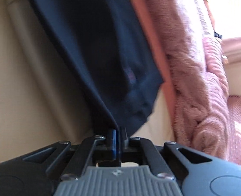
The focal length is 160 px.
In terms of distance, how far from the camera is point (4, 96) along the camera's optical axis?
134 mm

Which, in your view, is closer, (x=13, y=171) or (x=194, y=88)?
(x=13, y=171)

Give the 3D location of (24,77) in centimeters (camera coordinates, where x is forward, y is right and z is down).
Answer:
(15.6, -10.6, -2.2)

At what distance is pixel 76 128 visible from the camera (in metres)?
0.20

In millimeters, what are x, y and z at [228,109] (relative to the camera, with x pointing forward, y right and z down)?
(1807, 1428, 164)

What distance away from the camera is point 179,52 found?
482 millimetres

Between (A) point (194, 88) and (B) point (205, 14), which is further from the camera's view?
(B) point (205, 14)

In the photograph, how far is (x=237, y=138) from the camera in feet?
4.32

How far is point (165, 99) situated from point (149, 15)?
0.26 meters

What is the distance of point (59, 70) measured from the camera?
19.3cm

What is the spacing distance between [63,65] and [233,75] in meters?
2.42

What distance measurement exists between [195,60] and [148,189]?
532mm

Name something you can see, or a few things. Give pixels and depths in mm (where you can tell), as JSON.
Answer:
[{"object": "pants", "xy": [87, 21]}, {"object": "blanket", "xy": [191, 54], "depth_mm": 490}]

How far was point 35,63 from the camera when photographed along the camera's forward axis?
16.8 centimetres

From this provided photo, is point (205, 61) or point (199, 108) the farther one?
point (205, 61)

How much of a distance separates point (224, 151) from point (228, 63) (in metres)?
1.97

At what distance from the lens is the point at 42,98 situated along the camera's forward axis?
172 millimetres

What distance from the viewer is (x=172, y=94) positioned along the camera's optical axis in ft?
1.70
